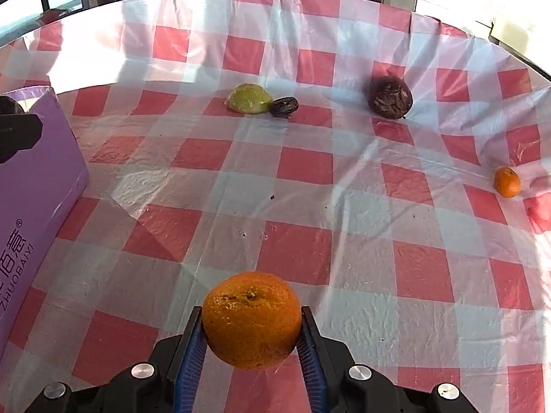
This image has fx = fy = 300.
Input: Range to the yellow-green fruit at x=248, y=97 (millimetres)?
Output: Around 354 millimetres.
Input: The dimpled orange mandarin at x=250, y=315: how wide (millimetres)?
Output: Around 34 millimetres.
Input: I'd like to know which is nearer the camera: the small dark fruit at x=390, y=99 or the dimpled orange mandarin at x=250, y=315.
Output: The dimpled orange mandarin.
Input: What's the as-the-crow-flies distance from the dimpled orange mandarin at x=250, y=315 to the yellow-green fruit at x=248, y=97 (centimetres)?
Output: Around 33.5 centimetres.
